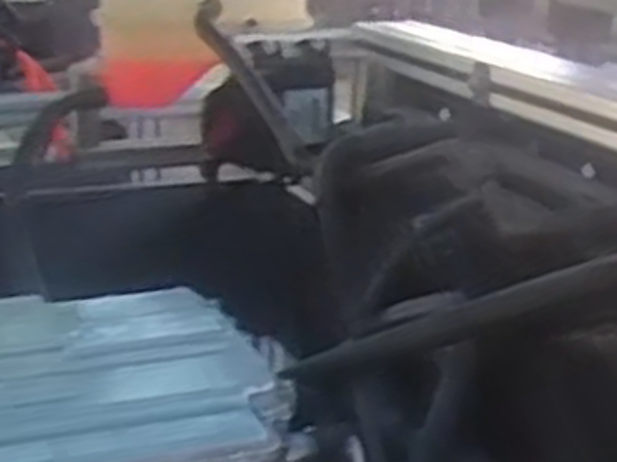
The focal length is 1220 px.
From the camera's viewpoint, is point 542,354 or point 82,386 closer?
point 82,386

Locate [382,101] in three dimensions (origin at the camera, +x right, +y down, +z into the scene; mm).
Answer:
(75, -131, 1244)

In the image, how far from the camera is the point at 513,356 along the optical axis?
857 mm

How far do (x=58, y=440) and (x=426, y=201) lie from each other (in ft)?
1.59

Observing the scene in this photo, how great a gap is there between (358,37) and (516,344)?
0.57 m

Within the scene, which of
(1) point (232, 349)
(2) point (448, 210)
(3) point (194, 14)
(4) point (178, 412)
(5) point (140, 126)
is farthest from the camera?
(5) point (140, 126)

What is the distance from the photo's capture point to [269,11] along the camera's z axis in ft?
4.42

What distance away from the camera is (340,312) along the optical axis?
3.416 feet

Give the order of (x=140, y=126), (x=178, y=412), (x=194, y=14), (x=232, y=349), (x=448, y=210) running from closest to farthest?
(x=178, y=412)
(x=232, y=349)
(x=448, y=210)
(x=194, y=14)
(x=140, y=126)

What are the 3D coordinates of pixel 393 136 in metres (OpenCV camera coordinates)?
(0.074, -0.082, 1.064)

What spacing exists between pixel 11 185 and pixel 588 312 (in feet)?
3.19

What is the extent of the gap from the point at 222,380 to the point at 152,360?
0.05 metres

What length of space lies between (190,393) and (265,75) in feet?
1.97

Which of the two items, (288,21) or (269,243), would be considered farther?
(269,243)

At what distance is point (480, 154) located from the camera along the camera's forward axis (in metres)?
1.02

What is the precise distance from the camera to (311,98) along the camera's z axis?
4.254 ft

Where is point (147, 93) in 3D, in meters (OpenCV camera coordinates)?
(-0.179, -0.153, 1.355)

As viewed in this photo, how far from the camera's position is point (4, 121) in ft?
5.11

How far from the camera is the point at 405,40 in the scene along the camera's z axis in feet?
4.25

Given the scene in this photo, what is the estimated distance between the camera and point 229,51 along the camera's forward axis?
1.25 meters

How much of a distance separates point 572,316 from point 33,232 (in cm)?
94.7

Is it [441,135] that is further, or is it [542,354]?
[441,135]

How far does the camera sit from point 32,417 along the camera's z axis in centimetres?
68.9
